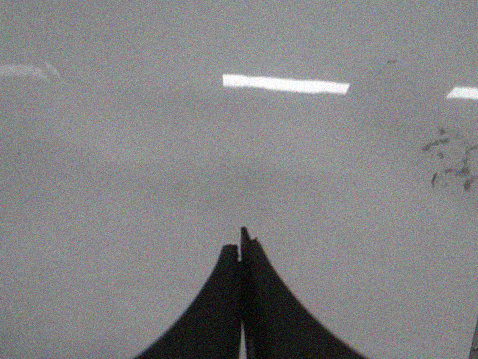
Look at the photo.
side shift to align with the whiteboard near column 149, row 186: 4 inches left.
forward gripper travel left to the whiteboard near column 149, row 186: 9 inches.
